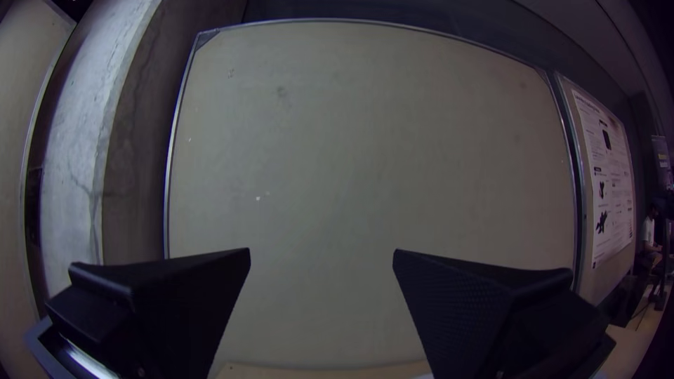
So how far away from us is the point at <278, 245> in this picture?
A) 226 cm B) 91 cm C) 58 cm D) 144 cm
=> C)
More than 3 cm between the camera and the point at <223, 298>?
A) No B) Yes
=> B)
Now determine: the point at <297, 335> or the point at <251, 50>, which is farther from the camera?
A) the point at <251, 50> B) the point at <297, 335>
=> A)
